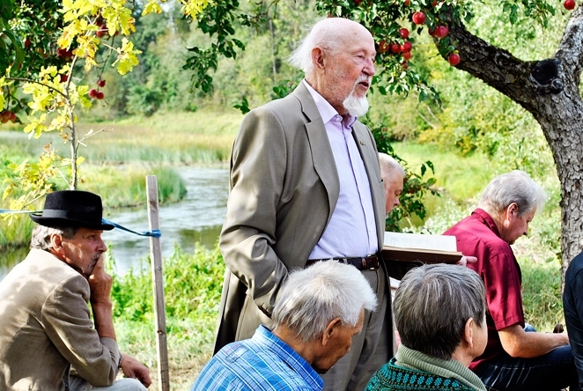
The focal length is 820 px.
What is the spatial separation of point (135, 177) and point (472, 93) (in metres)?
7.36

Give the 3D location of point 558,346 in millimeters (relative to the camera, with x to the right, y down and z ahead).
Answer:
(1056, 597, 3207)

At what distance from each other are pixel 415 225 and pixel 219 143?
1384 centimetres

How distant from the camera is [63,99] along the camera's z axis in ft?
12.6

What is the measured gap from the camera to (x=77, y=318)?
264 cm

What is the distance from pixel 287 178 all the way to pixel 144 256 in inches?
373

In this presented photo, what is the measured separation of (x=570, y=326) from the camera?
2834 mm

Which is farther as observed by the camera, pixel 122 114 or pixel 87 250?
pixel 122 114

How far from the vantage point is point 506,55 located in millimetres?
5362

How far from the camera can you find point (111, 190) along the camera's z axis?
16.3 m

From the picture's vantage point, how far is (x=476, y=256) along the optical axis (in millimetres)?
3071

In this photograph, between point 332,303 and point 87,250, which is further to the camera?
point 87,250

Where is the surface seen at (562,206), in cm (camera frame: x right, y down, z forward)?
(189, 8, 566)

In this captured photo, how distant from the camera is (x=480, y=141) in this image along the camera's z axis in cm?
1785

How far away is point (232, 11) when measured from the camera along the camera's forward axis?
5549 millimetres

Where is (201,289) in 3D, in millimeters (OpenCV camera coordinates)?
(-909, 945, 8244)

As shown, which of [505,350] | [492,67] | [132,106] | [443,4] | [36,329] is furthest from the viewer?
[132,106]

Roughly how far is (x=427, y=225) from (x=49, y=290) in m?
8.29

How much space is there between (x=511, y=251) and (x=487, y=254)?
116 millimetres

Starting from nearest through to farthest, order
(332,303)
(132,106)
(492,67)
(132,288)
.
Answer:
(332,303), (492,67), (132,288), (132,106)

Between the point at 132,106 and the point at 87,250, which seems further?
the point at 132,106

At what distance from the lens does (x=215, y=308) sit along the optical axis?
24.7 ft

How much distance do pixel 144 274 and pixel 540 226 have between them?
14.5ft
